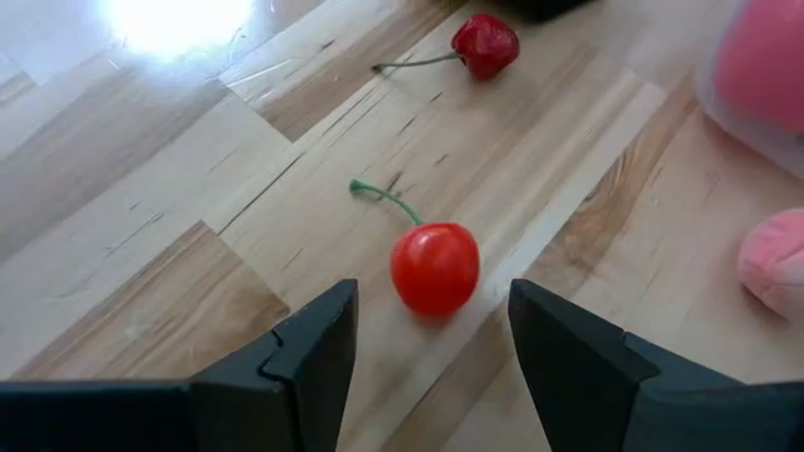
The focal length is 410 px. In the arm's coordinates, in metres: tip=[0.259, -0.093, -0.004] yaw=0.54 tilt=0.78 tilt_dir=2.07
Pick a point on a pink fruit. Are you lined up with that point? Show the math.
Pink fruit: at (773, 261)
Going straight down, the gripper lands at: (442, 300)
Error right in the picture ≈ 0.089 m
Error up in the picture ≈ 0.008 m
Picture right, in the arm's axes = (cos(yaw), sin(yaw)) = (cos(0.54), sin(0.54)) = (0.858, 0.514)
Picture up, in the arm's axes = (-sin(yaw), cos(yaw)) = (-0.514, 0.858)
Move = error right · picture right + error up · picture up = 0.089 · (0.858, 0.514) + 0.008 · (-0.514, 0.858) = (0.072, 0.053) m
New position = tip + move = (0.259, -0.093) + (0.072, 0.053) = (0.331, -0.040) m
Length of the move = √(0.072² + 0.053²) = 0.089 m
Lined up (within 0.02 m)? 0.089 ≥ 0.02, so no
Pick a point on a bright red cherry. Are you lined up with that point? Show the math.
Bright red cherry: at (432, 266)
Going straight down, the gripper lands at: (442, 300)
Error right in the picture ≈ -0.003 m
Error up in the picture ≈ 0.007 m
Picture right, in the arm's axes = (cos(yaw), sin(yaw)) = (cos(0.54), sin(0.54)) = (0.858, 0.514)
Picture up, in the arm's axes = (-sin(yaw), cos(yaw)) = (-0.514, 0.858)
Move = error right · picture right + error up · picture up = -0.003 · (0.858, 0.514) + 0.007 · (-0.514, 0.858) = (-0.006, 0.004) m
New position = tip + move = (0.259, -0.093) + (-0.006, 0.004) = (0.253, -0.089) m
Length of the move = √((-0.006)² + 0.004²) = 0.007 m
Lined up (within 0.02 m)? 0.007 < 0.02, so yes
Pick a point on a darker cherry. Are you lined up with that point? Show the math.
Darker cherry: at (485, 43)
Going straight down, the gripper lands at: (442, 300)
Error right in the picture ≈ 0.018 m
Error up in the picture ≈ 0.088 m
Picture right, in the arm's axes = (cos(yaw), sin(yaw)) = (cos(0.54), sin(0.54)) = (0.858, 0.514)
Picture up, in the arm's axes = (-sin(yaw), cos(yaw)) = (-0.514, 0.858)
Move = error right · picture right + error up · picture up = 0.018 · (0.858, 0.514) + 0.088 · (-0.514, 0.858) = (-0.030, 0.085) m
New position = tip + move = (0.259, -0.093) + (-0.030, 0.085) = (0.229, -0.008) m
Length of the move = √((-0.030)² + 0.085²) = 0.090 m
Lined up (within 0.02 m)? 0.090 ≥ 0.02, so no
